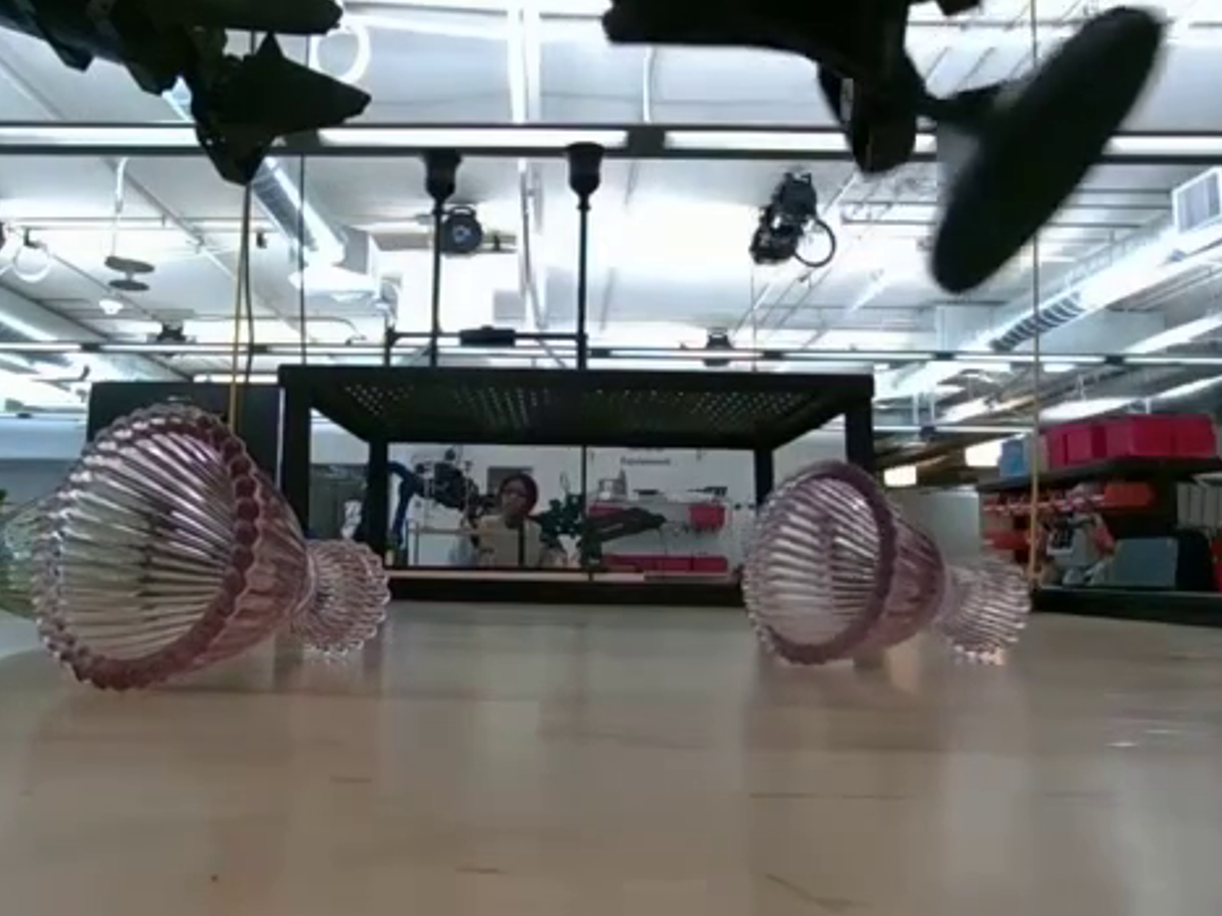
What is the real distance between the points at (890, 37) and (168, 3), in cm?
26.9
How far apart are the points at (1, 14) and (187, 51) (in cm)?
8.3
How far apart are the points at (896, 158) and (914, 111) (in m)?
0.022
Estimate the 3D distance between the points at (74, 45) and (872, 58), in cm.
34.5
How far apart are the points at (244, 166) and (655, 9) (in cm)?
27.0
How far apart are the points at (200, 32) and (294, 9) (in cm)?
7.5
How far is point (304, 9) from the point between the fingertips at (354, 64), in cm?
3.4
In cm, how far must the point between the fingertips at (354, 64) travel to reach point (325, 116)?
3.5
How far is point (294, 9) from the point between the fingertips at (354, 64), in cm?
3.7
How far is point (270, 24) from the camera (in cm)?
34.4
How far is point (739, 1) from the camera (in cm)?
25.7
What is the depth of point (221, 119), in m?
0.407
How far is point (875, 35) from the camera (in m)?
0.291
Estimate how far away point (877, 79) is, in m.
0.310
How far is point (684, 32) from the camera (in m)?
0.264
